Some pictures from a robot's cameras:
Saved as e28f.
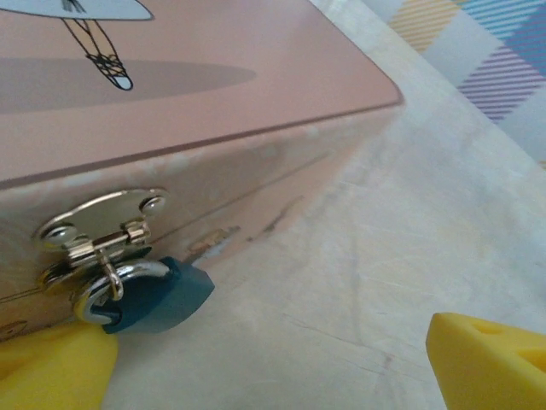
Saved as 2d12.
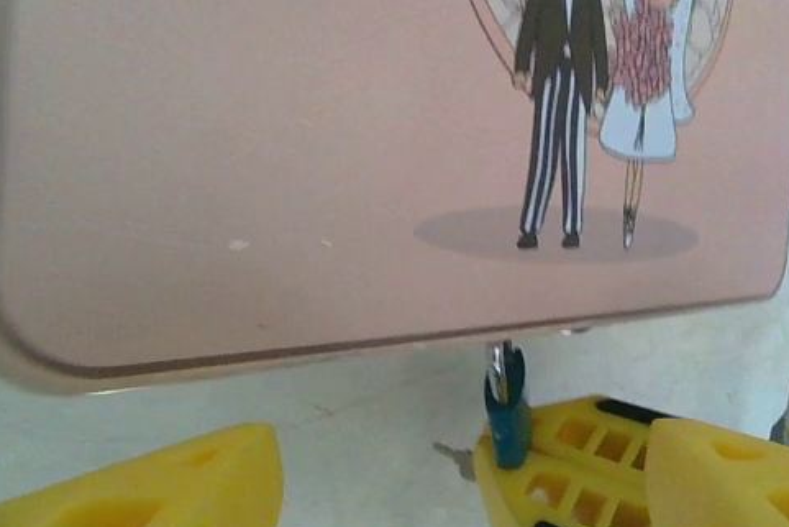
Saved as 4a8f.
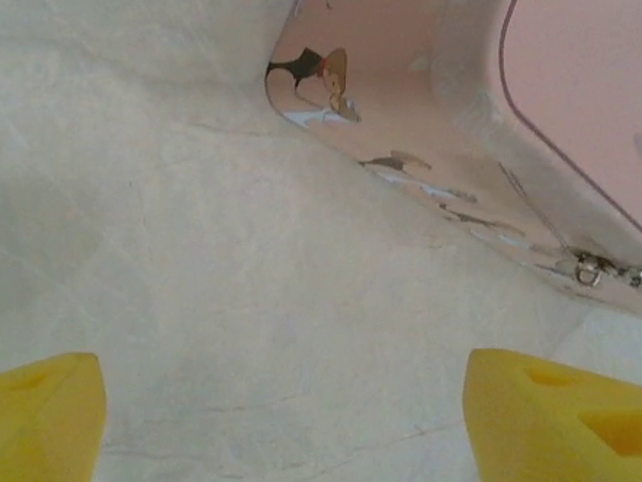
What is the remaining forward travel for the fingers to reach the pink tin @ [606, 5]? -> 70 mm
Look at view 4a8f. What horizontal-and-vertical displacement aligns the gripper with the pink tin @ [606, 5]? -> 78 mm to the right, 47 mm up
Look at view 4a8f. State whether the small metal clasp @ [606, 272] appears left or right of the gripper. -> right
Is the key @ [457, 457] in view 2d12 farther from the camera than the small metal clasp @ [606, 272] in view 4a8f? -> yep
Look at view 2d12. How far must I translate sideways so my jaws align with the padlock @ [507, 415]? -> 14 mm to the right
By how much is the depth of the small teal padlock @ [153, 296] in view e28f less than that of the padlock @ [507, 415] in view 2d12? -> 102 mm
